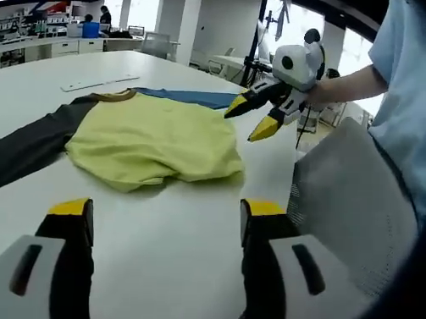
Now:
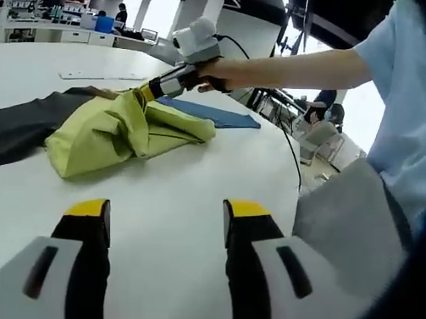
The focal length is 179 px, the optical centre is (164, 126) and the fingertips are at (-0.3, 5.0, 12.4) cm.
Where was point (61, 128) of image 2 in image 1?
[76, 133]
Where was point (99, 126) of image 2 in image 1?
[108, 127]
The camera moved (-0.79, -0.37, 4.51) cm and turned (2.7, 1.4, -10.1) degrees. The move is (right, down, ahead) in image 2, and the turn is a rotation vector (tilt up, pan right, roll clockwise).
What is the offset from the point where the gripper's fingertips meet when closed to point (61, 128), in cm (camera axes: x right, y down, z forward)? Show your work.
In image 1: (76, 133)
Lens distortion: too large to triangulate
Estimated depth ~ 23.1 cm
Right of the camera ~ -15.2 cm
Down from the camera ~ 0.3 cm
Offset = (right, down, depth) - fingertips = (-15.2, 0.3, 23.1) - (-0.3, 5.0, 12.4) = (-14.9, -4.7, 10.7) cm
Is that point where the fingertips would close? no
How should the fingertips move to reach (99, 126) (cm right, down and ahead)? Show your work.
In image 1: (108, 127)
Lens distortion: small
With the camera's turn undone = (108, 127) rotated by (-2.7, -1.4, 10.1) degrees = (103, 125)
Parallax in x = 103 - 99 = 4 px, too small to triangulate
Estimated depth ~ 18.1 cm
Right of the camera ~ -6.9 cm
Down from the camera ~ 0.0 cm
Offset = (right, down, depth) - fingertips = (-6.9, 0.0, 18.1) - (-0.3, 5.0, 12.4) = (-6.6, -5.0, 5.7) cm
Is that point where the fingertips would close? no
